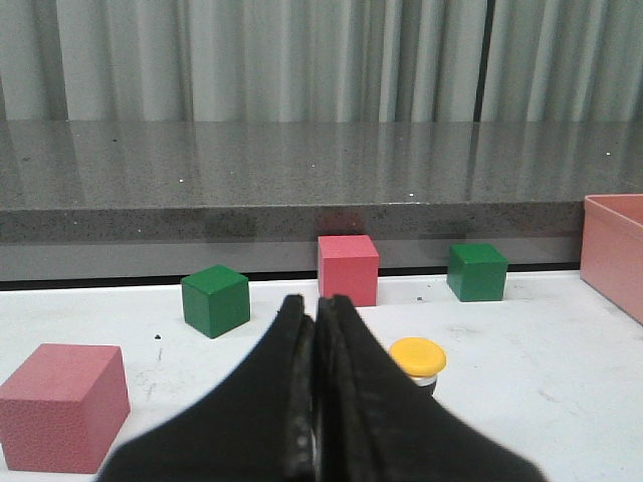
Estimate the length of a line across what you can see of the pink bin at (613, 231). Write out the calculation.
Real span: about 12.4 cm
Edges: (611, 195), (611, 299)
Apparent span = 299 - 195 = 104 px
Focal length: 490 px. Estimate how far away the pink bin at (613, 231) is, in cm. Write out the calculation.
Distance = focal length * real span / apparent span = 490 * 12.4 / 104 = 58.4 cm
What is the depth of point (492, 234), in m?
0.601
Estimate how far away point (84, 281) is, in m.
0.578
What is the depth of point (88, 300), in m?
0.542
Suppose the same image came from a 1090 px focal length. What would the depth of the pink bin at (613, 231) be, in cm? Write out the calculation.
Distance = focal length * real span / apparent span = 1090 * 12.4 / 104 = 130.0 cm
